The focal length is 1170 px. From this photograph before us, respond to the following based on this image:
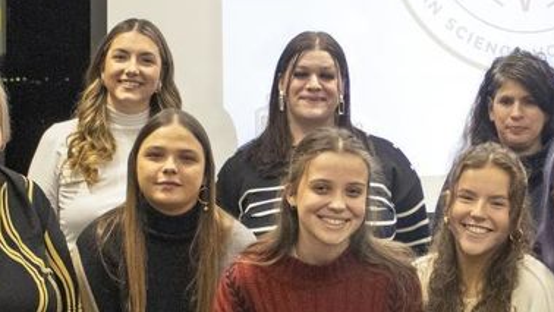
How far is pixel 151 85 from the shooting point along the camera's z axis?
3.04 meters

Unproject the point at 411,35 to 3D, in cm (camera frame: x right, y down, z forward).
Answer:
(46, -42, 402)

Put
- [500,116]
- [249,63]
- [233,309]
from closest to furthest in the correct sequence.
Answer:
[233,309] → [500,116] → [249,63]

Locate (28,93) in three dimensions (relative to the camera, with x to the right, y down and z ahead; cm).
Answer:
(-84, -21, 406)

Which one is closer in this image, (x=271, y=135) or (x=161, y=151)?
(x=161, y=151)

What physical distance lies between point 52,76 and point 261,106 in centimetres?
72

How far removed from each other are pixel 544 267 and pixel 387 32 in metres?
1.74

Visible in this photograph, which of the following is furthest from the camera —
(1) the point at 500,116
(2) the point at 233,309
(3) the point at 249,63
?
(3) the point at 249,63

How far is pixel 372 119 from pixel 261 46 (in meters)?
0.46

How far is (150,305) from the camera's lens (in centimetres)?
250

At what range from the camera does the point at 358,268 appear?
2.38 m

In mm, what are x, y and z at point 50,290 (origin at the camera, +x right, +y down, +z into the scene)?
(-457, 274, 2422)

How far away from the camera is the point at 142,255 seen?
2.50 m

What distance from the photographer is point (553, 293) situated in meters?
2.35

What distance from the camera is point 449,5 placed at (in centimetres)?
407

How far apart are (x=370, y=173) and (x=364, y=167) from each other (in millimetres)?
153

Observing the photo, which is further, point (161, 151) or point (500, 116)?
point (500, 116)

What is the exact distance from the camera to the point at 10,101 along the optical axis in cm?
407

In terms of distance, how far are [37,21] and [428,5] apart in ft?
4.37

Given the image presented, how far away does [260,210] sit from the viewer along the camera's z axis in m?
2.89

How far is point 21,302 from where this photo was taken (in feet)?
7.75

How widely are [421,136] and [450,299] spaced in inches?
67.2

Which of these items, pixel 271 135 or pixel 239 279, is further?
pixel 271 135
